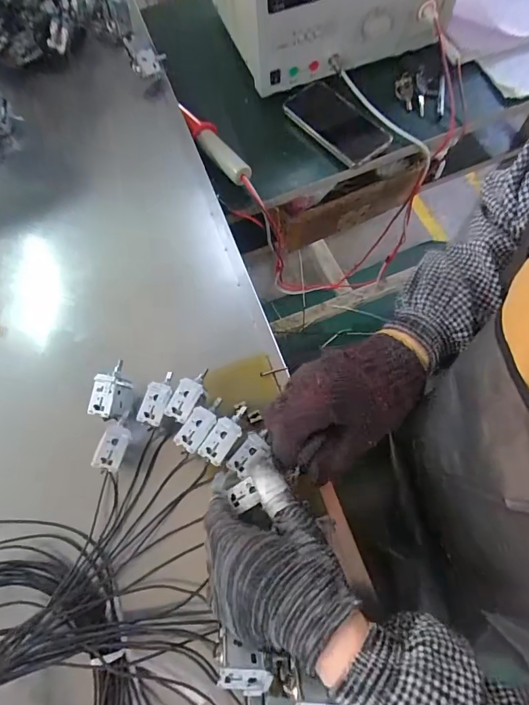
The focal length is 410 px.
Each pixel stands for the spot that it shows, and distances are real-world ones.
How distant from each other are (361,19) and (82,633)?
0.800 meters

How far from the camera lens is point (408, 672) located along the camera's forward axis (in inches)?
9.87

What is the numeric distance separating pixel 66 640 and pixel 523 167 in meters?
0.549

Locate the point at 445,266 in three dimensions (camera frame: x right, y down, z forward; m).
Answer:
(0.160, -0.076, 0.365)

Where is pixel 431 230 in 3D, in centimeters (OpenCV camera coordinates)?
(55.7, -40.6, 137.7)

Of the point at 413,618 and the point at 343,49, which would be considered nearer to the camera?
the point at 413,618

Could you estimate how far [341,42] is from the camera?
605 mm

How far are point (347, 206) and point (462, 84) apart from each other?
0.239 metres

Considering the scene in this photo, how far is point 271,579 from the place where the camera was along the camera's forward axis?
0.281m

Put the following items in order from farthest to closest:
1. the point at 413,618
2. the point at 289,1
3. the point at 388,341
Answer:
the point at 289,1 → the point at 388,341 → the point at 413,618

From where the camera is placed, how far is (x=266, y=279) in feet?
4.271

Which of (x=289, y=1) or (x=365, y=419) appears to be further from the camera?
(x=289, y=1)

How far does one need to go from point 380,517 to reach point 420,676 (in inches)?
7.39

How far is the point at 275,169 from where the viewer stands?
2.239 ft

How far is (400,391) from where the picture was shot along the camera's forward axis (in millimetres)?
324

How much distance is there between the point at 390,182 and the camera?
0.694 meters

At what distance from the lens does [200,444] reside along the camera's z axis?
0.362 meters

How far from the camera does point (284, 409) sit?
33.3 cm

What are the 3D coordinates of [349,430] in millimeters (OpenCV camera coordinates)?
(67, 62, 327)

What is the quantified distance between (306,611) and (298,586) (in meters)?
0.015

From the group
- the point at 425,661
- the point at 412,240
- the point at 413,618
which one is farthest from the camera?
the point at 412,240

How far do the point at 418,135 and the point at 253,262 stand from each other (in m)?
0.651

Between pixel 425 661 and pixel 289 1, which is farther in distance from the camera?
pixel 289 1
